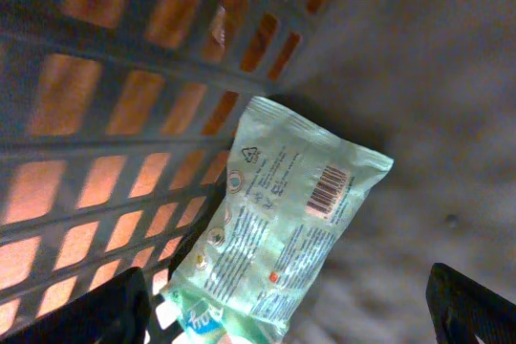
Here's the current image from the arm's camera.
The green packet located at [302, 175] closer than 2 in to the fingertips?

nope

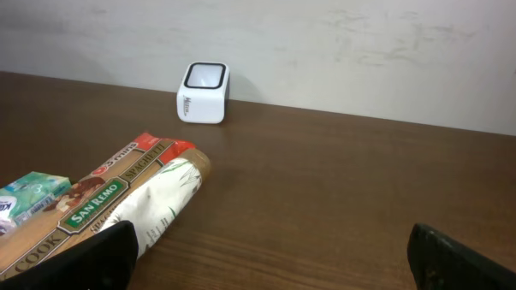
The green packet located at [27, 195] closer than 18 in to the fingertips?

yep

